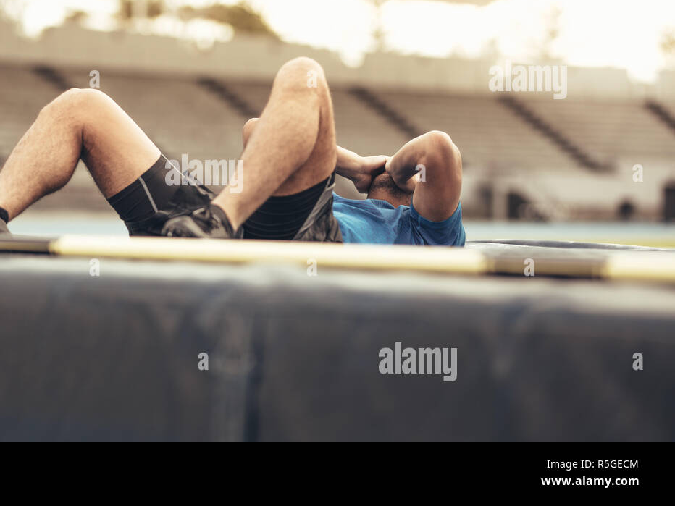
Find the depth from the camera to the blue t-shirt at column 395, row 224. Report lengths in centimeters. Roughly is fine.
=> I'd estimate 318 cm.
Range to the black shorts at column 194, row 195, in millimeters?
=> Close to 2976 mm.
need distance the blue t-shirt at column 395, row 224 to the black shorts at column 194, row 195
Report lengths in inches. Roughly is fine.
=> I get 23 in.
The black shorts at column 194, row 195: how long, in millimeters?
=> Maybe 569 mm.
